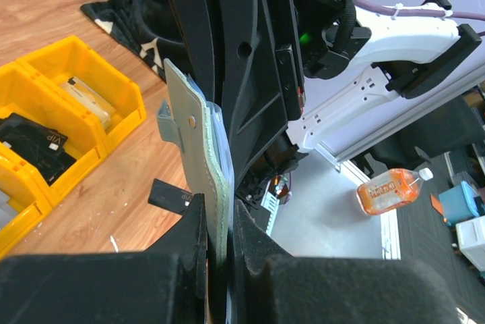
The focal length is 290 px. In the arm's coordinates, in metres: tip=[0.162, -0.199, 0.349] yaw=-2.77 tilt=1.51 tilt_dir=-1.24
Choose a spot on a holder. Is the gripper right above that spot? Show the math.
Holder: pixel (199, 149)
Where the gripper would land: (92, 303)
Error right in the image: about -0.028 m, after correcting for the viewing angle (in raw pixels, the point is right of the landing spot)
Error up in the image: about 0.002 m
Image right, in the arm's axes = (cos(yaw), sin(yaw)) = (cos(-2.77), sin(-2.77)) = (-0.932, -0.363)
Image up, in the arm's axes = (-sin(yaw), cos(yaw)) = (0.363, -0.932)
Move = error right * image right + error up * image up = -0.028 * (-0.932, -0.363) + 0.002 * (0.363, -0.932) = (0.027, 0.008) m
Goal = tip + move = (0.162, -0.199) + (0.027, 0.008) = (0.189, -0.191) m
Distance to move = sqrt(0.027^2 + 0.008^2) = 0.028 m
Lined up (within 0.02 m)? 0.028 >= 0.02, so no
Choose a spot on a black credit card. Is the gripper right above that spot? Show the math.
Black credit card: pixel (171, 196)
Where the gripper would land: (92, 303)
Error right in the image: about 0.090 m
Error up in the image: about 0.193 m
Image right, in the arm's axes = (cos(yaw), sin(yaw)) = (cos(-2.77), sin(-2.77)) = (-0.932, -0.363)
Image up, in the arm's axes = (-sin(yaw), cos(yaw)) = (0.363, -0.932)
Move = error right * image right + error up * image up = 0.090 * (-0.932, -0.363) + 0.193 * (0.363, -0.932) = (-0.014, -0.213) m
Goal = tip + move = (0.162, -0.199) + (-0.014, -0.213) = (0.148, -0.412) m
Distance to move = sqrt((-0.014)^2 + (-0.213)^2) = 0.213 m
Lined up (within 0.02 m)? 0.213 >= 0.02, so no
